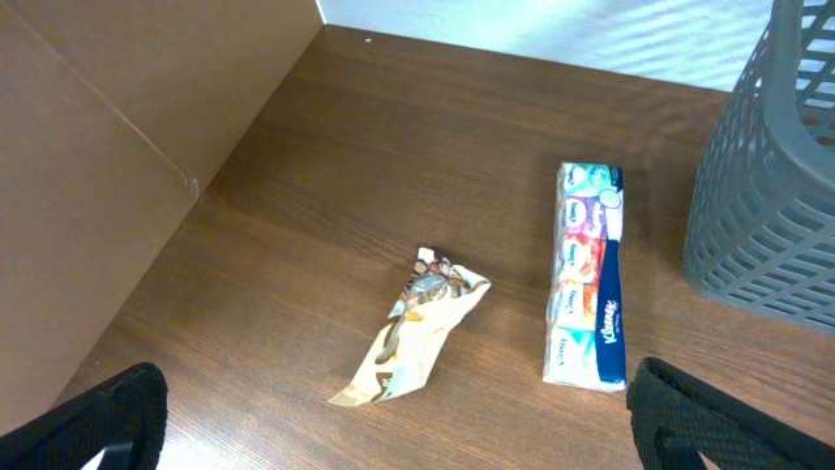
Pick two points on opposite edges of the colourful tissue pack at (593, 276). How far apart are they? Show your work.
True span ≈ 6.9 cm
Opposite edges: (552, 274), (618, 278)
Apparent span = sqrt((618 - 552)^2 + (278 - 274)^2) = 66 px
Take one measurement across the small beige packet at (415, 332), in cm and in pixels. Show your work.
True span ≈ 17.7 cm
Opposite edges: (374, 401), (456, 265)
Apparent span = sqrt((456 - 374)^2 + (401 - 265)^2) = 159 px
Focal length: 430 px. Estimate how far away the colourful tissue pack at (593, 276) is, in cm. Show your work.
Distance from the camera = focal length * true span / apparent span = 430 * 6.9 / 66 = 45.0 cm
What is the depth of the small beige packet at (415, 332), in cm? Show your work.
Distance from the camera = focal length * true span / apparent span = 430 * 17.7 / 159 = 47.9 cm
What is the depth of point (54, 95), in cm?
44.0
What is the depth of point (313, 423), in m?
0.49
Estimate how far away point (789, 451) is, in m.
0.06
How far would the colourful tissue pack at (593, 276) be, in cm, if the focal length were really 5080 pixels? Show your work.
Distance from the camera = focal length * true span / apparent span = 5080 * 6.9 / 66 = 531.1 cm
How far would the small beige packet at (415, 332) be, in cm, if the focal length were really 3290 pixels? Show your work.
Distance from the camera = focal length * true span / apparent span = 3290 * 17.7 / 159 = 366.2 cm
